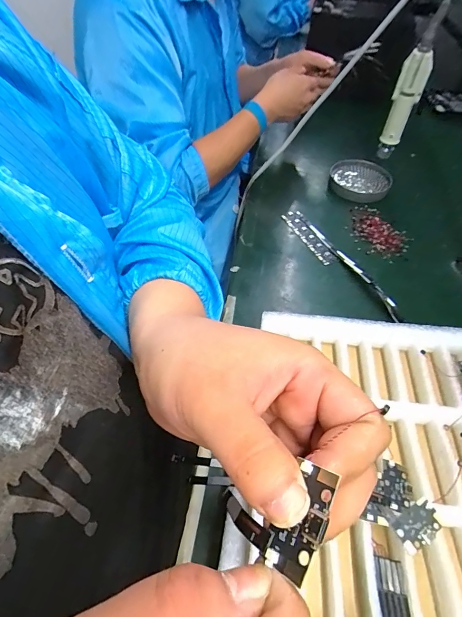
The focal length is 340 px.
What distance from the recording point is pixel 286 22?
138.5 cm

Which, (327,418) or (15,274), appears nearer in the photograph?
(327,418)

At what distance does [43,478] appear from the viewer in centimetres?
19.8

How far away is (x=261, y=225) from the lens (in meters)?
0.602

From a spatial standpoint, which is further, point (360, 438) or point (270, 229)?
point (270, 229)

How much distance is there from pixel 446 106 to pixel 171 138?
0.989 meters

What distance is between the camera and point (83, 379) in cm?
20.5

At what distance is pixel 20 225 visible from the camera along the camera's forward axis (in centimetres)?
16.2

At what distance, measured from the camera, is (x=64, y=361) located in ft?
0.643

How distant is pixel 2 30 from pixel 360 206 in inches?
23.43

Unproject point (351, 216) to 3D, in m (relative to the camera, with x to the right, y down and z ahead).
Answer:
(0.220, -0.167, 0.628)

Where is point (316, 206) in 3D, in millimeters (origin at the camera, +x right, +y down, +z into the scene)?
(166, -198, 669)

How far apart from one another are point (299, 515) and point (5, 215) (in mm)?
173

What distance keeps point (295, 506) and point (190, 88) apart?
0.664 m

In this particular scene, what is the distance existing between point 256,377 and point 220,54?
71.7cm

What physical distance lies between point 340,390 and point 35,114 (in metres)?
0.212

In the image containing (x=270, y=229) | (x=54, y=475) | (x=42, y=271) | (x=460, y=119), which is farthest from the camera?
(x=460, y=119)

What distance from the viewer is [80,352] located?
7.77 inches

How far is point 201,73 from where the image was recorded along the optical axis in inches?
23.77

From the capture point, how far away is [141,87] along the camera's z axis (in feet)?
1.694

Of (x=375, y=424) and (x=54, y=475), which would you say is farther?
(x=54, y=475)

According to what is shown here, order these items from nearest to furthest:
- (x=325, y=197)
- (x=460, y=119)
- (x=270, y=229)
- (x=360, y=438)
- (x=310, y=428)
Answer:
1. (x=360, y=438)
2. (x=310, y=428)
3. (x=270, y=229)
4. (x=325, y=197)
5. (x=460, y=119)

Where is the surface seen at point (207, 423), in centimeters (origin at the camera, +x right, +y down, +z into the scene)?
(-0.9, 4.4, 13.3)
